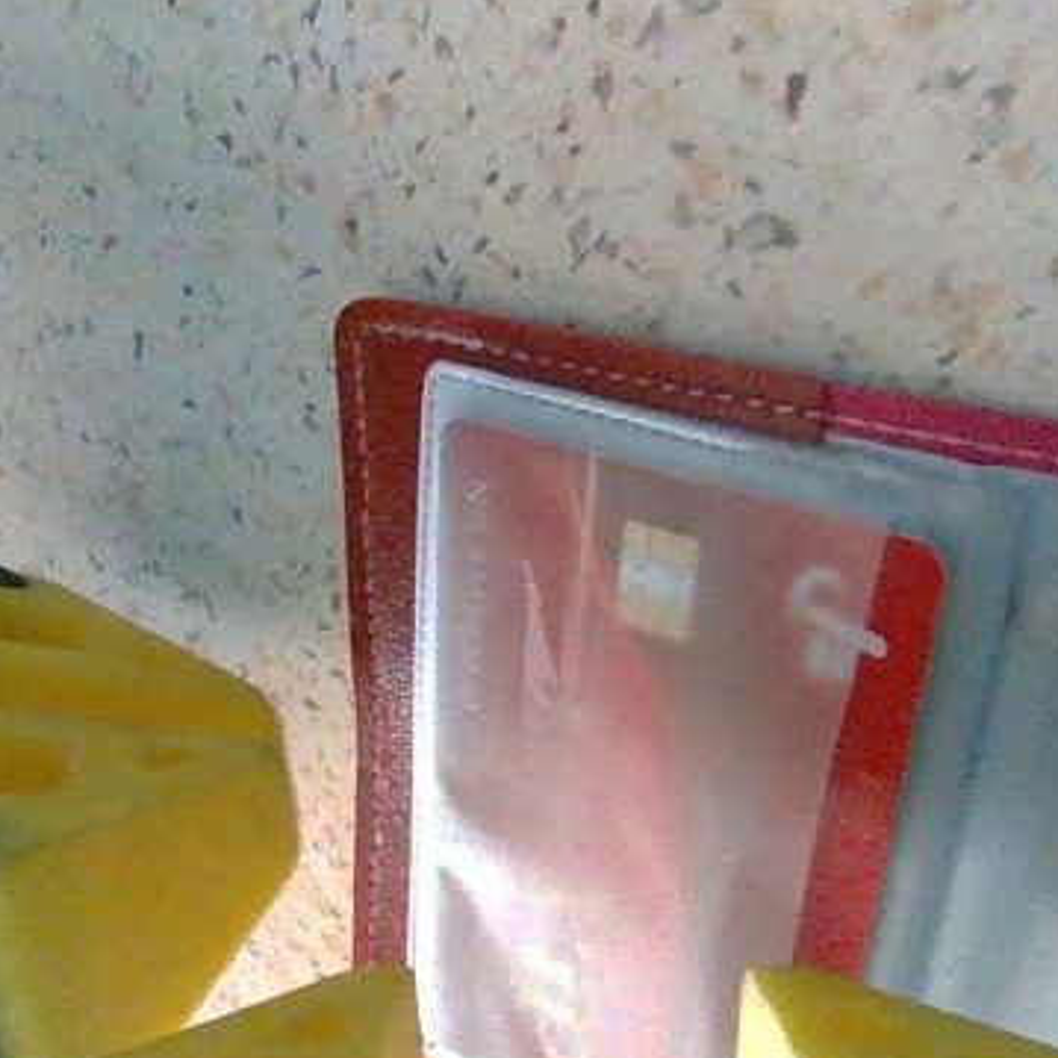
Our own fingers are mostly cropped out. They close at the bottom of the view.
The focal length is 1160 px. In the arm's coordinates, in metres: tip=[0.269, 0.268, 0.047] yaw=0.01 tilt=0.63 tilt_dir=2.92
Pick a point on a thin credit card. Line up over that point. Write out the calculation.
Thin credit card: pixel (670, 702)
Where the gripper would land: (740, 869)
Error right in the image ≈ -0.008 m
Error up in the image ≈ 0.016 m
Image right, in the arm's axes = (cos(yaw), sin(yaw)) = (cos(0.01), sin(0.01)) = (1.000, 0.010)
Image up, in the arm's axes = (-sin(yaw), cos(yaw)) = (-0.010, 1.000)
Move = error right · image right + error up · image up = -0.008 · (1.000, 0.010) + 0.016 · (-0.010, 1.000) = (-0.008, 0.016) m
New position = tip + move = (0.269, 0.268) + (-0.008, 0.016) = (0.261, 0.284) m
Distance to move = √((-0.008)² + 0.016²) = 0.018 m
Lined up before the move (within 0.02 m)? 0.018 < 0.02, so yes
